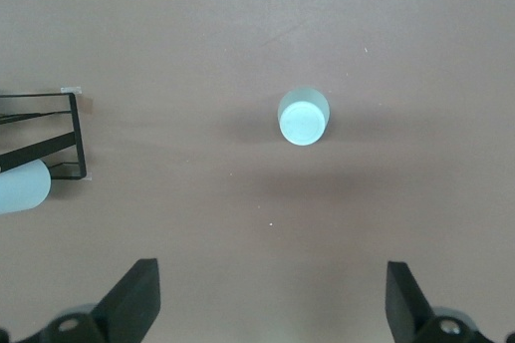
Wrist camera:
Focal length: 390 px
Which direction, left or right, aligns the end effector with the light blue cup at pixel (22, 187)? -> left
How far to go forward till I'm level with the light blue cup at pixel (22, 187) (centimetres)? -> roughly 30.2 cm
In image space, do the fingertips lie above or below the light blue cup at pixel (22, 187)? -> below
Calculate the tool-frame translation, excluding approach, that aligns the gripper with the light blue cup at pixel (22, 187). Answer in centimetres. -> 32.8 cm to the left, then 4.6 cm down
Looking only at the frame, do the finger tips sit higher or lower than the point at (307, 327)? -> higher
